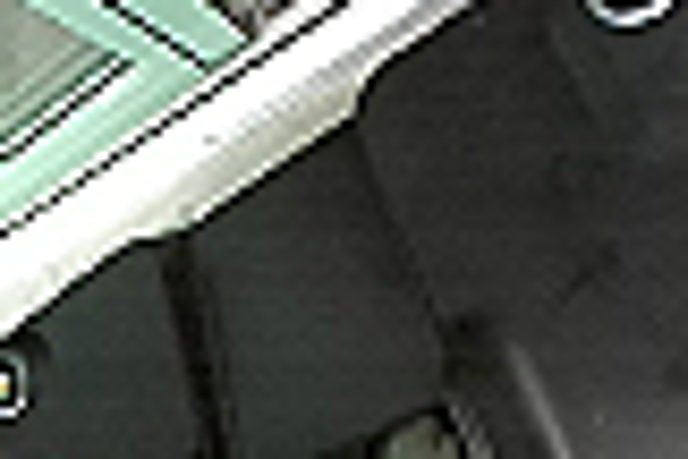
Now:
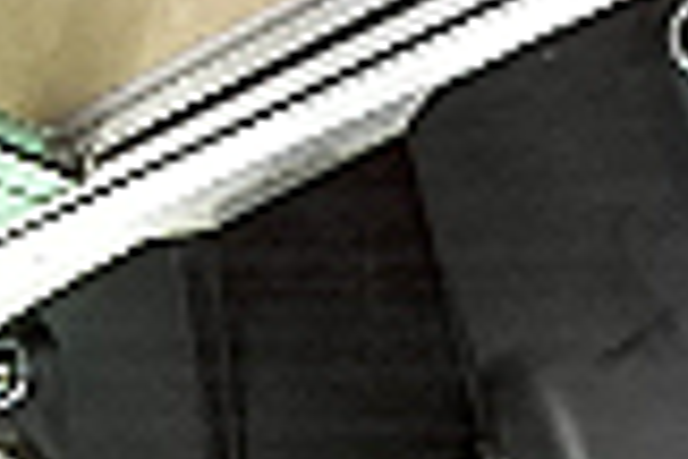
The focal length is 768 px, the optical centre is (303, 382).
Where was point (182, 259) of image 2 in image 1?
[160, 258]
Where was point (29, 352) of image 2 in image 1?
[28, 362]
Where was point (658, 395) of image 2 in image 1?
[605, 325]
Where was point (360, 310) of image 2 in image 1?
[328, 283]
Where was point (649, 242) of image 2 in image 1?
[584, 183]
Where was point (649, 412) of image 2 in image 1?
[599, 342]
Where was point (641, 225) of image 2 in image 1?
[574, 169]
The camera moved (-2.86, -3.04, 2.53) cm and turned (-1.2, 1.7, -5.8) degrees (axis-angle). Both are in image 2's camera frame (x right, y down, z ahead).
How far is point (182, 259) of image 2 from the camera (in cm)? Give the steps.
Same point in image 1: (160, 258)
Lens distortion: small
Corrected for the turn = (160, 258) rotated by (1.2, -1.7, 5.8) degrees = (150, 226)
Disparity in y = 226 − 259 = -33 px
Pixels from centre = 226 − 382 = -156 px
Depth = (focal length × move down − pixels from centre × move ahead) ÷ disparity = (768 × (-3.04) − (-156) × 2.53) ÷ (-33) = (-2334.72 − (-394.68)) ÷ (-33) = -1940.04 ÷ (-33) = 58.8 cm
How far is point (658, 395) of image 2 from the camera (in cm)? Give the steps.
Same point in image 1: (605, 325)
Lens distortion: small
Corrected for the turn = (605, 325) rotated by (1.2, -1.7, 5.8) degrees = (584, 339)
Disparity in x = 584 − 658 = -74 px
Pixels from centre = 584 − 303 = 281 px
Depth = (focal length × move right − pixels from centre × move ahead) ÷ disparity = (768 × (-2.86) − 281 × 2.53) ÷ (-74) = (-2196.48 − 710.93) ÷ (-74) = -2907.41 ÷ (-74) = 39.3 cm
